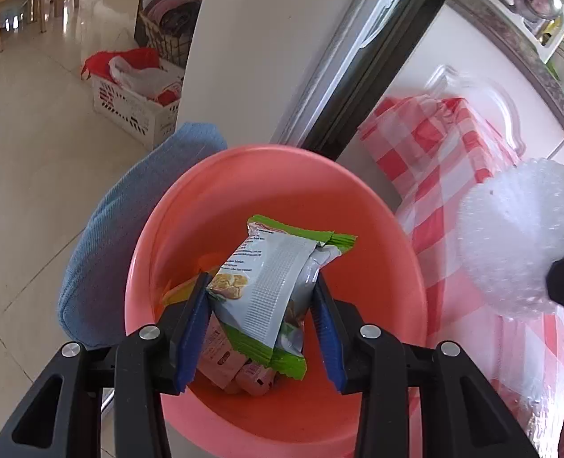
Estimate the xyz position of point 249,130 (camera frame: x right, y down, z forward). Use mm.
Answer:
(-45, -138, 366)

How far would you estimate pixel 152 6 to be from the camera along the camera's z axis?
2.307 feet

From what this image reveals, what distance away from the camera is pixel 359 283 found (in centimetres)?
25.7

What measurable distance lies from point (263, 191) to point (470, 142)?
0.288 m

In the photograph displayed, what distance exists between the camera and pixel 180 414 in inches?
3.66

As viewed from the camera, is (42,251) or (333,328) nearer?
(333,328)

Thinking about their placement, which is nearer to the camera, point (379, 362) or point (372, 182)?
point (379, 362)

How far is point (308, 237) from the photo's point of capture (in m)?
0.124

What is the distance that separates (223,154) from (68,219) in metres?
0.662

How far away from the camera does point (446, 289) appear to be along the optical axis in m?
0.200

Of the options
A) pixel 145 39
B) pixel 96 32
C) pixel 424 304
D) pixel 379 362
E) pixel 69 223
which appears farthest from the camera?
pixel 96 32

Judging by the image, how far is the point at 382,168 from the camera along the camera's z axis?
0.572m

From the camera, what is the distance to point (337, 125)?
77.6 cm

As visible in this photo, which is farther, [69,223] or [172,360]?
[69,223]

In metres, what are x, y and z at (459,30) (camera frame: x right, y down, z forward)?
(0.356, -0.370, 0.339)

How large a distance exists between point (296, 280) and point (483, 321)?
137mm

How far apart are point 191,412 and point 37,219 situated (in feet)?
2.507

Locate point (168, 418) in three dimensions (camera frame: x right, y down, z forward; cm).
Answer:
(-4.7, 8.5, 9.1)

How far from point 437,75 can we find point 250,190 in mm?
489

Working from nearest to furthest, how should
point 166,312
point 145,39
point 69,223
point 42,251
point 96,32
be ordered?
1. point 166,312
2. point 42,251
3. point 69,223
4. point 145,39
5. point 96,32

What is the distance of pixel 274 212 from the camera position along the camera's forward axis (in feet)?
0.821

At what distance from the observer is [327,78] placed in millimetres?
258

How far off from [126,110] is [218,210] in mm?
756
